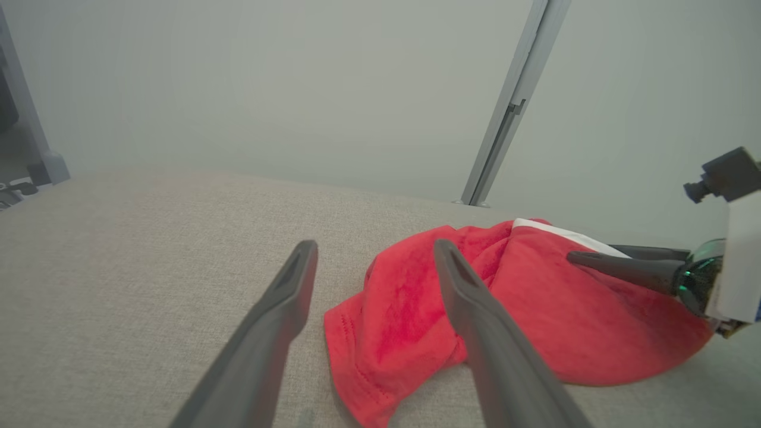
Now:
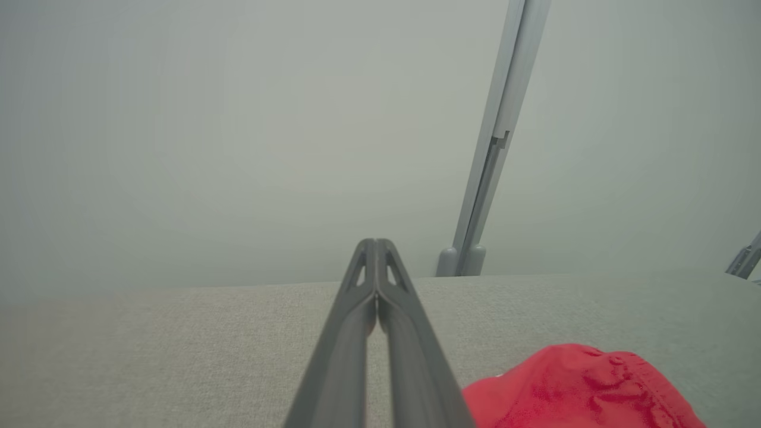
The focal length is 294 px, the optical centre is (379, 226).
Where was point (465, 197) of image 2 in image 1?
[478, 155]
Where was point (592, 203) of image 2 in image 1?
[592, 180]
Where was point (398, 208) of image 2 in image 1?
[419, 156]
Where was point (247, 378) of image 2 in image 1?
[306, 213]
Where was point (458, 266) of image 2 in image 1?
hidden
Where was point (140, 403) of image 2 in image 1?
[238, 212]
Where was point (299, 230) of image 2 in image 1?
[334, 162]
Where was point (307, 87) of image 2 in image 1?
[360, 37]
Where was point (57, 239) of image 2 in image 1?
[139, 139]
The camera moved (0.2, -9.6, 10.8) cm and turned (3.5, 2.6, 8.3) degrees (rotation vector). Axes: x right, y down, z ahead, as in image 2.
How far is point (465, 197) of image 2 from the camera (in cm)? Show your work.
In image 1: (478, 155)
Lens distortion: small
Corrected for the turn = (478, 155) rotated by (-3.5, -2.6, -8.3) degrees = (453, 162)
Parallax in y = 162 - 197 = -35 px
Pixels from centre = 162 - 226 = -64 px
Depth = (focal length * move down - pixels from centre * move ahead) / parallax = (294 * (-9.6) - (-64) * 10.8) / (-35) = (-2822.4 - (-691.2)) / (-35) = -2131.2 / (-35) = 60.9 cm
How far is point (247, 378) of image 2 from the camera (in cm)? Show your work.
In image 1: (306, 213)
Lens distortion: small
Corrected for the turn = (306, 213) rotated by (-3.5, -2.6, -8.3) degrees = (292, 243)
Parallax in y = 243 - 378 = -135 px
Pixels from centre = 243 - 226 = 17 px
Depth = (focal length * move down - pixels from centre * move ahead) / parallax = (294 * (-9.6) - 17 * 10.8) / (-135) = (-2822.4 - 183.6) / (-135) = -3006 / (-135) = 22.3 cm
